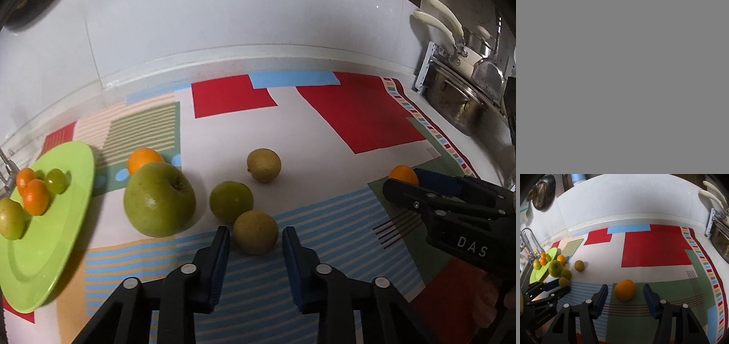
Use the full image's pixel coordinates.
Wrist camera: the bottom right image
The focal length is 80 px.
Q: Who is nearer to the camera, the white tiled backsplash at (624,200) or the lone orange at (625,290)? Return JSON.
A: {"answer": "lone orange"}
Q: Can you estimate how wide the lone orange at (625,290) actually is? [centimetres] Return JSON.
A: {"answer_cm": 3.1}
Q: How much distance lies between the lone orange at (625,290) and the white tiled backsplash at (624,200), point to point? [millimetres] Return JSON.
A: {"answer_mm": 289}
